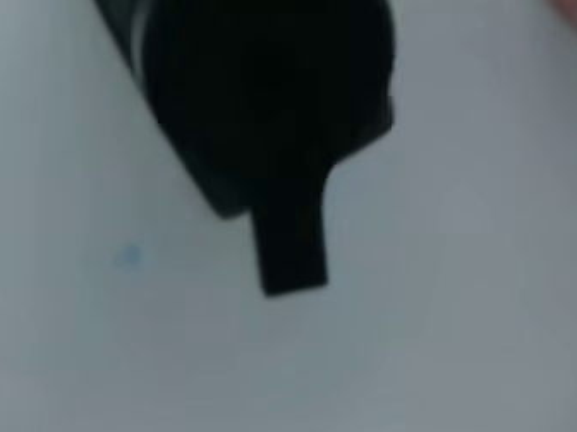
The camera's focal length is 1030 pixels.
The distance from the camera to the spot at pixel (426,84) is 0.276 m.
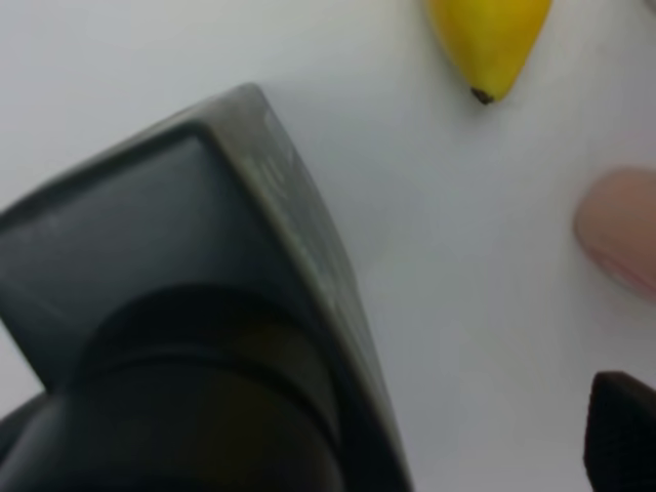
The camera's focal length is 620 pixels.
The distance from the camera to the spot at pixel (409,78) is 0.166 m.
